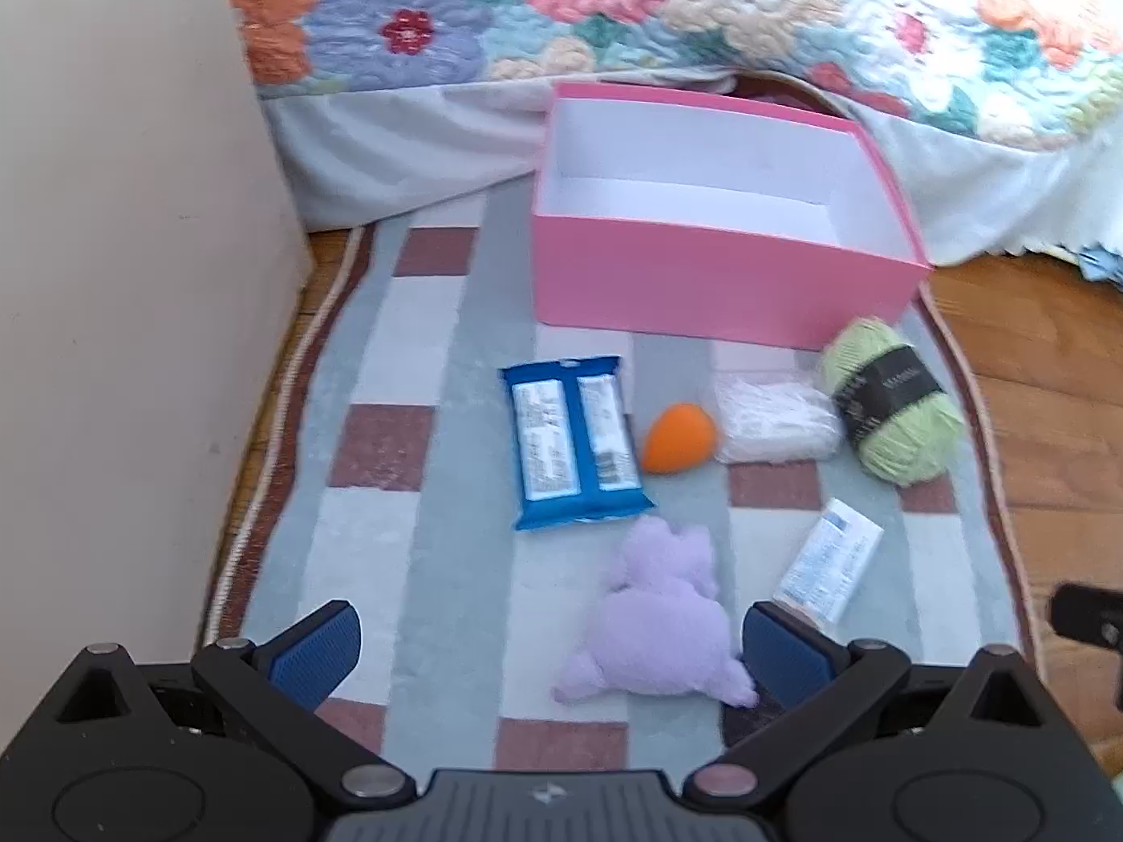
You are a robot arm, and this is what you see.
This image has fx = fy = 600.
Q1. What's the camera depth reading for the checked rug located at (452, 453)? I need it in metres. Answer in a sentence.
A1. Judging by eye, the checked rug is 0.385 m from the camera.

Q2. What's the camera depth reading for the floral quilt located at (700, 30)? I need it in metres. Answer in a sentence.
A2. Judging by eye, the floral quilt is 0.411 m from the camera.

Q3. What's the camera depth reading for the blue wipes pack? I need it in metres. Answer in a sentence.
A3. Judging by eye, the blue wipes pack is 0.378 m from the camera.

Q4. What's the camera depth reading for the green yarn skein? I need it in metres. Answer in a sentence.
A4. Judging by eye, the green yarn skein is 0.346 m from the camera.

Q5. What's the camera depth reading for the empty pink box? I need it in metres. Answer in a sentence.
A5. Judging by eye, the empty pink box is 0.385 m from the camera.

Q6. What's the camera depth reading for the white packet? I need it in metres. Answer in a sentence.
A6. Judging by eye, the white packet is 0.324 m from the camera.

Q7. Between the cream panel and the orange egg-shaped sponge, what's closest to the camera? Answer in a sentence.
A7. Checking the cream panel against the orange egg-shaped sponge, the one with less depth is the cream panel.

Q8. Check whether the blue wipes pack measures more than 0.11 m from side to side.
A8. No.

